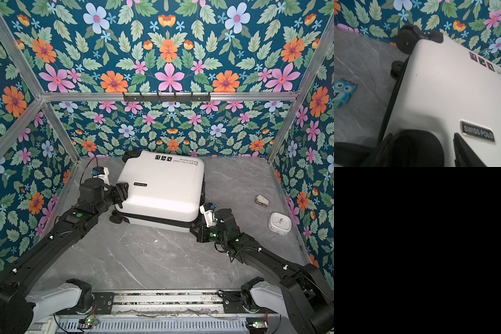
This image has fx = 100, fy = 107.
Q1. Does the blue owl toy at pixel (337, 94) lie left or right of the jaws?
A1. Left.

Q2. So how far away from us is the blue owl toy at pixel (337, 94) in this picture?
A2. 256 mm.

